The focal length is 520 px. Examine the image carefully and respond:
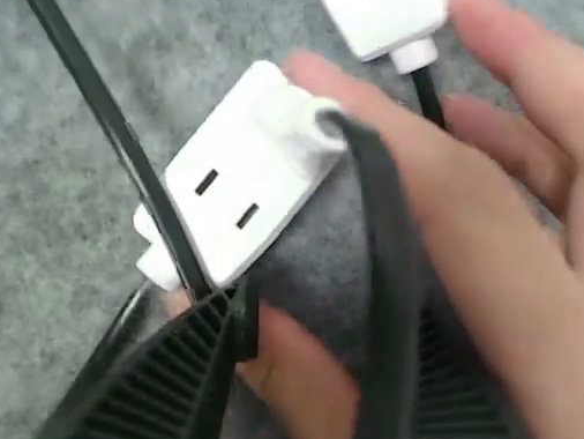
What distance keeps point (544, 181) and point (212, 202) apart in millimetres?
77

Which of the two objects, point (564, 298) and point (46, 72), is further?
point (46, 72)

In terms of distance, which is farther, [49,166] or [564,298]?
[49,166]

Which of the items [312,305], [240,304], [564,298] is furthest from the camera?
[312,305]

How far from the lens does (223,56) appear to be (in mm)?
136

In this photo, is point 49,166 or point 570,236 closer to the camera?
point 570,236

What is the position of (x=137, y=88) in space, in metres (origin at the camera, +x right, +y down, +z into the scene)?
(-0.039, -0.033, 0.131)

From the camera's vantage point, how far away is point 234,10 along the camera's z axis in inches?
5.41

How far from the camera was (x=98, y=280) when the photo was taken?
0.419 ft

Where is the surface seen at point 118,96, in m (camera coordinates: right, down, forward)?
(-0.043, -0.031, 0.130)

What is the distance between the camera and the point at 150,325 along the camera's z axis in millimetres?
130

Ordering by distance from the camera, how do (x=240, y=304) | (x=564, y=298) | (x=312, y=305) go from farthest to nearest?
1. (x=312, y=305)
2. (x=240, y=304)
3. (x=564, y=298)

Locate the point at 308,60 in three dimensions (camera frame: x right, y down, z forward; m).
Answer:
(0.004, -0.037, 0.121)

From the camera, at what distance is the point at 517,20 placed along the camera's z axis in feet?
0.380

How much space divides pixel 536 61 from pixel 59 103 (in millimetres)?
109

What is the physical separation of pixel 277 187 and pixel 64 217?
0.052m

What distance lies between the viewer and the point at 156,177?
0.375 feet

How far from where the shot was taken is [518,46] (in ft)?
0.370

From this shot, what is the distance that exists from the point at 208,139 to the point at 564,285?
8.0 cm

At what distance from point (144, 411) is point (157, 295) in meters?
0.048

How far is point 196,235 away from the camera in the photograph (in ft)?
0.397

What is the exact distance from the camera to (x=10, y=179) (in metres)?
0.124
